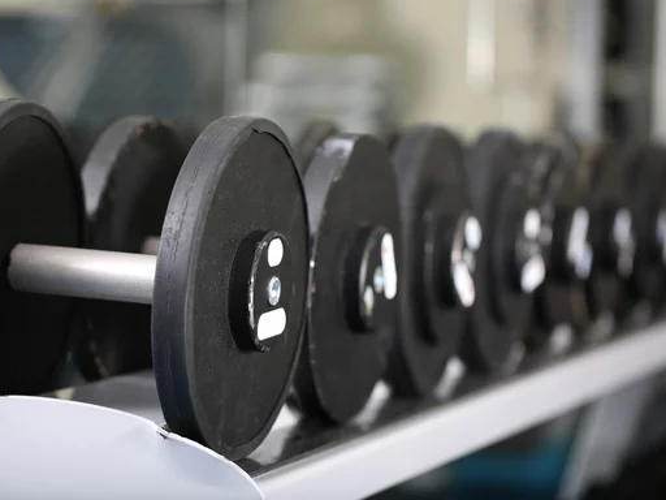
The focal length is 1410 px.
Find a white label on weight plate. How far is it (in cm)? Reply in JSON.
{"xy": [389, 266], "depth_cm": 103.8}
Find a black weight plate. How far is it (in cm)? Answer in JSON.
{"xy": [202, 284], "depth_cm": 84.0}
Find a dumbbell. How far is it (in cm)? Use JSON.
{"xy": [44, 267], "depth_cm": 92.5}
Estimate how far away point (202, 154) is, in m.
0.852
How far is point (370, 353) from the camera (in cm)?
105.9
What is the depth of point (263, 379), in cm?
93.1
